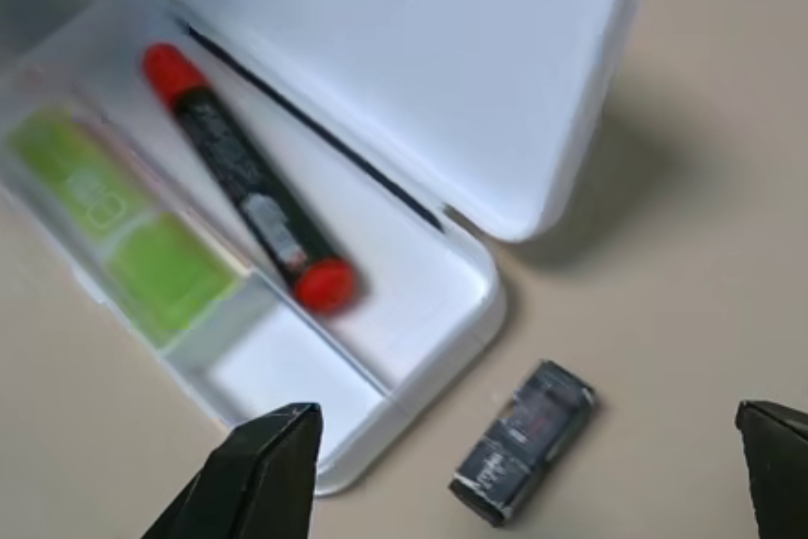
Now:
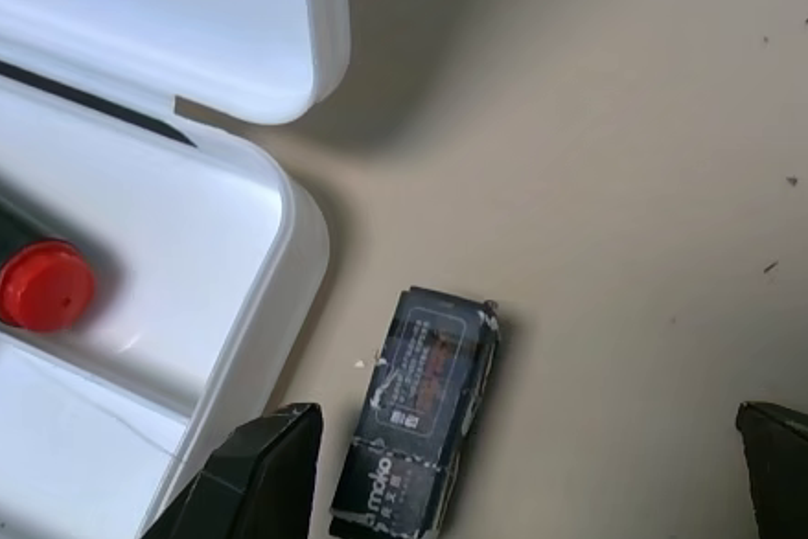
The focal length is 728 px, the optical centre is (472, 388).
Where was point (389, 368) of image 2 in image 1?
[518, 403]
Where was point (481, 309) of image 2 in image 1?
[585, 388]
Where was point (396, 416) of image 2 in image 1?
[513, 432]
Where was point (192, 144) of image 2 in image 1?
[445, 234]
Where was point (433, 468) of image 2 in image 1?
[524, 470]
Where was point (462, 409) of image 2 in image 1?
[553, 443]
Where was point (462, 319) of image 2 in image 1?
[573, 389]
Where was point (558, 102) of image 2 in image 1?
[677, 282]
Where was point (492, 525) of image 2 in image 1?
[546, 521]
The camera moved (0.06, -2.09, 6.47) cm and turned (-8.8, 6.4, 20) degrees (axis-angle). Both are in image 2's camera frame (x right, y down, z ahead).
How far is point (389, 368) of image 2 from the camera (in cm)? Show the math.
In image 1: (518, 403)
Lens distortion: small
Without the rotation = (518, 403) rotated by (8.8, -6.4, -20) degrees = (421, 290)
Disparity in y = 290 - 368 = -78 px
Pixels from centre = 290 - 388 = -98 px
Depth = (focal length · move down - pixels from centre · move ahead) / disparity = (728 · (-2.09) - (-98) · 6.47) / (-78) = (-1521.52 - (-634.06)) / (-78) = -887.46 / (-78) = 11.4 cm
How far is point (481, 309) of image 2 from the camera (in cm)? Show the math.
In image 1: (585, 388)
Lens distortion: small
Without the rotation = (585, 388) rotated by (8.8, -6.4, -20) degrees = (479, 253)
Disparity in y = 253 - 309 = -56 px
Pixels from centre = 253 - 388 = -135 px
Depth = (focal length · move down - pixels from centre · move ahead) / disparity = (728 · (-2.09) - (-135) · 6.47) / (-56) = (-1521.52 - (-873.45)) / (-56) = -648.07 / (-56) = 11.6 cm
